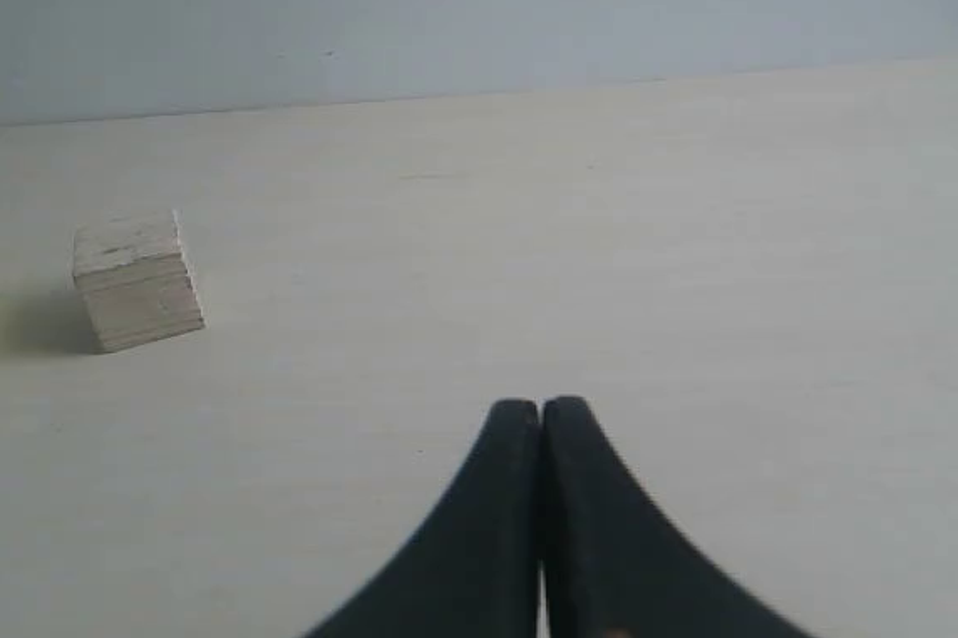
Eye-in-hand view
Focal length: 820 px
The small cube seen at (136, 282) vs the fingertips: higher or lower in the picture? Higher.
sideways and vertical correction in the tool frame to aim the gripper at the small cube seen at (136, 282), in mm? Left 193 millimetres, down 94 millimetres.
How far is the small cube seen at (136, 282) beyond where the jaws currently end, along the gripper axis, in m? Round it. Around 0.28 metres.
